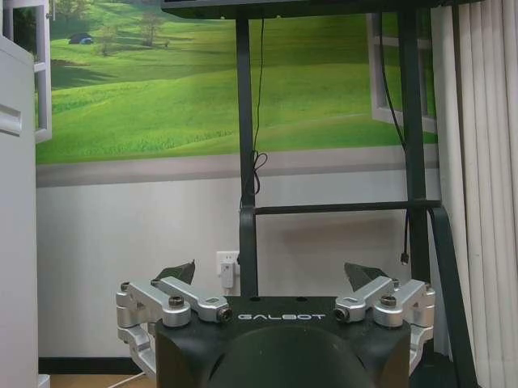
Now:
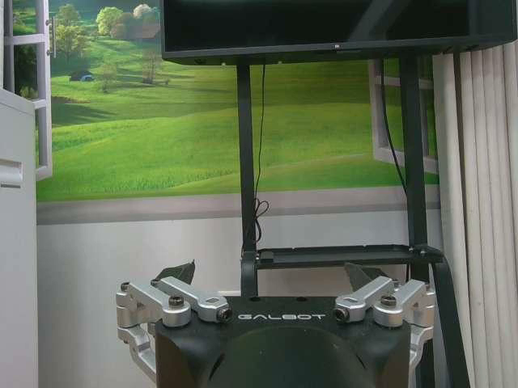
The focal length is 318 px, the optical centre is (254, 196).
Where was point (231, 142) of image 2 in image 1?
[231, 103]
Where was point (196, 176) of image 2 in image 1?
[195, 137]
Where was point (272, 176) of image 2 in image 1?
[271, 136]
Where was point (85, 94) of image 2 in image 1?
[84, 57]
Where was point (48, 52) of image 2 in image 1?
[48, 16]
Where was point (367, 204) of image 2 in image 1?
[365, 163]
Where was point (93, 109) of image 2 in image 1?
[93, 72]
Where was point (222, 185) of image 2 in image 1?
[222, 146]
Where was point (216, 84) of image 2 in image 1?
[215, 46]
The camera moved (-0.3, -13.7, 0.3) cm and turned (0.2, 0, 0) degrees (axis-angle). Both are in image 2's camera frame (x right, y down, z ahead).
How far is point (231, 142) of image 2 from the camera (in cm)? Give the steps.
In image 1: (231, 103)
Lens distortion: small
Corrected for the turn = (231, 103) rotated by (-0.2, 0, 0) degrees = (231, 104)
Parallax in y = 104 - 142 = -38 px
Pixels from centre = 104 - 196 = -92 px
Depth = (focal length · move down - pixels from centre · move ahead) / parallax = (318 · (-13.7) - (-92) · 0.3) / (-38) = (-4356.6 - (-27.6)) / (-38) = -4329 / (-38) = 113.9 cm
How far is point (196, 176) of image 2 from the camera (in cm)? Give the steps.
In image 1: (195, 137)
Lens distortion: small
Corrected for the turn = (195, 137) rotated by (-0.2, 0, 0) degrees = (195, 138)
Parallax in y = 138 - 176 = -38 px
Pixels from centre = 138 - 196 = -58 px
Depth = (focal length · move down - pixels from centre · move ahead) / parallax = (318 · (-13.7) - (-58) · 0.3) / (-38) = (-4356.6 - (-17.4)) / (-38) = -4339.2 / (-38) = 114.2 cm
